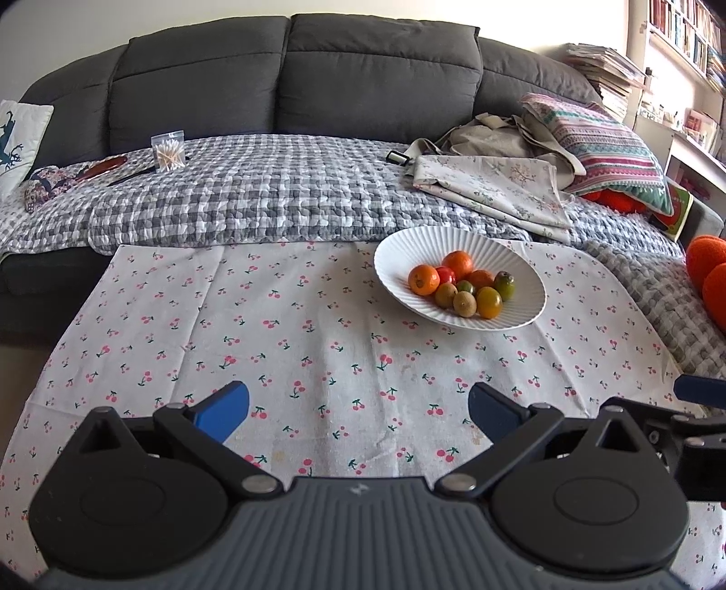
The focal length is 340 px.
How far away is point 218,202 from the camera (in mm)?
466

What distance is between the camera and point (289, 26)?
2.604 feet

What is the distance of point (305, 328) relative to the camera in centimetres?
35.4

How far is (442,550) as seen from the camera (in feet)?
0.140

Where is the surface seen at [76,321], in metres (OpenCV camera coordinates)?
(-0.365, 0.021, 0.325)

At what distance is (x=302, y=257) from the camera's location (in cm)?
45.4

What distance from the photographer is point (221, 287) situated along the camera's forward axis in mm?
398

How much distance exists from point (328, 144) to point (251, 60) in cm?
39.4

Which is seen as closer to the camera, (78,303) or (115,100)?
(78,303)

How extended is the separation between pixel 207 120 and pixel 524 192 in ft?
2.790

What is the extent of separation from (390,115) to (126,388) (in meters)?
0.880

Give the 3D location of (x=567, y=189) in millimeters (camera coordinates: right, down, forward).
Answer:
(476, -264, 630)

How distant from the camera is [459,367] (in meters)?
0.325

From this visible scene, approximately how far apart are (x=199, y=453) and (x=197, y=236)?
458 millimetres

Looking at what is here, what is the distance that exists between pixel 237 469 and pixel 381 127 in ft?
3.085

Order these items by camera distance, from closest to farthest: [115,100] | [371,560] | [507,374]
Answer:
[371,560] → [507,374] → [115,100]

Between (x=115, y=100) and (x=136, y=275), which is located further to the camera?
(x=115, y=100)

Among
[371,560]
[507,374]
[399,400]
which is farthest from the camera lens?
[507,374]

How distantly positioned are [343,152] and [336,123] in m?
0.170

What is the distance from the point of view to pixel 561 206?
545mm

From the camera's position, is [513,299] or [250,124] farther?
[250,124]

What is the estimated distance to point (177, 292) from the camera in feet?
1.258

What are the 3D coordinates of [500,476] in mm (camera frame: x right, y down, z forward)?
(30, 37, 61)
